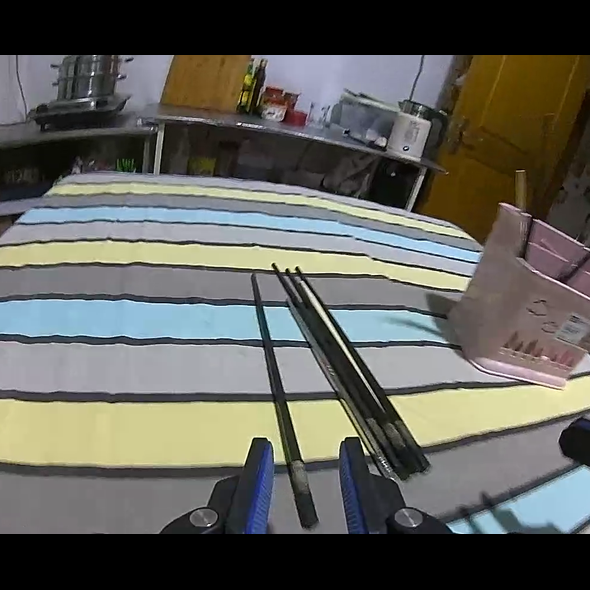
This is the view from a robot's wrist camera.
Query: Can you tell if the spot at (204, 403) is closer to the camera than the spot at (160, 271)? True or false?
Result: true
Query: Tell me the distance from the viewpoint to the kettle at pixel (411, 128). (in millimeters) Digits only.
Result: 1241
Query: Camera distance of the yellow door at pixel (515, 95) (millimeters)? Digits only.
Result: 1292
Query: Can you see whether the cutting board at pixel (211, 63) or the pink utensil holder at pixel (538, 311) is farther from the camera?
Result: cutting board
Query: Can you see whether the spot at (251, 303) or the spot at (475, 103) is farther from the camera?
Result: spot at (475, 103)
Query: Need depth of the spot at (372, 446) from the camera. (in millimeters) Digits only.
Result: 207
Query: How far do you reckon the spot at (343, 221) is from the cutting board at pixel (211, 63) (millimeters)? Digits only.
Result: 1219
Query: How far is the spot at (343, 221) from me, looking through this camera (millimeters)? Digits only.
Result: 526
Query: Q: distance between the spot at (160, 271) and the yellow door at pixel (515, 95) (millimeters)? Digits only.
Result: 1773
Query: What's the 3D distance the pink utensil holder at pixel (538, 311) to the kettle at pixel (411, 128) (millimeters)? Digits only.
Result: 1196
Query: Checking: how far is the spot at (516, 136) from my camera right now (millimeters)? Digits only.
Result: 1427
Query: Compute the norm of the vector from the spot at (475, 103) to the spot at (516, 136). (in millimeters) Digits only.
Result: 322
